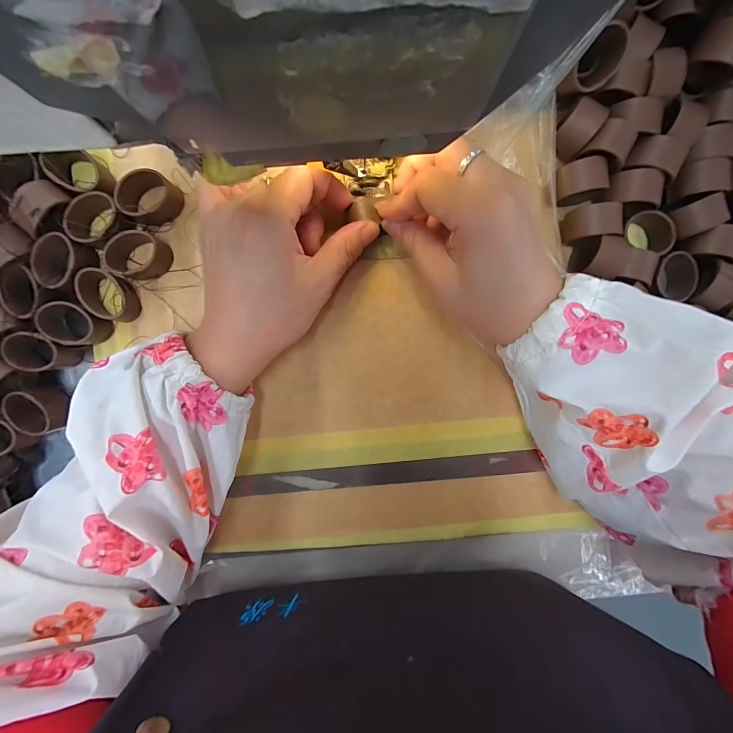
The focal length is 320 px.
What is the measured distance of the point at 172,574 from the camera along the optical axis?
16.6 centimetres

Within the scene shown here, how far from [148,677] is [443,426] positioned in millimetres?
197

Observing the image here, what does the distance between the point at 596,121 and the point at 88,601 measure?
369 mm

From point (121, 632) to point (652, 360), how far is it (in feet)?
0.933

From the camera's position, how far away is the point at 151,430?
0.499 feet

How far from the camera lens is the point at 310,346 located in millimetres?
214

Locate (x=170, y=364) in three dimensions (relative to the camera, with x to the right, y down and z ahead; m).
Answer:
(-0.094, -0.001, 0.155)

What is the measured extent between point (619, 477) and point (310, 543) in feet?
0.622

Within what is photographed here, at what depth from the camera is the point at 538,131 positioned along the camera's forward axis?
0.187 metres

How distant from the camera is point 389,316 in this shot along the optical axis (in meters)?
0.215

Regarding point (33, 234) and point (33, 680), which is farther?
point (33, 234)

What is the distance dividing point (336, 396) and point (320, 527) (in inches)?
3.65

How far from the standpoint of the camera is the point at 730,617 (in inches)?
6.30

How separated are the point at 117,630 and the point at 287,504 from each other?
0.101 meters

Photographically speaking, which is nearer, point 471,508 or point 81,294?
point 81,294

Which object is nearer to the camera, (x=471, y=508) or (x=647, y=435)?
(x=647, y=435)

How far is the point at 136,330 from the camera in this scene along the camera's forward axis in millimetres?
210

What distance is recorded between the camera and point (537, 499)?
22.8cm

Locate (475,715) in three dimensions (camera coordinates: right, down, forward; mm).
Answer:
(48, 154, 141)

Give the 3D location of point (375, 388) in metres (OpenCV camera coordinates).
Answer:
(0.006, 0.015, 0.220)

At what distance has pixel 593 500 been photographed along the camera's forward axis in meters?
0.200
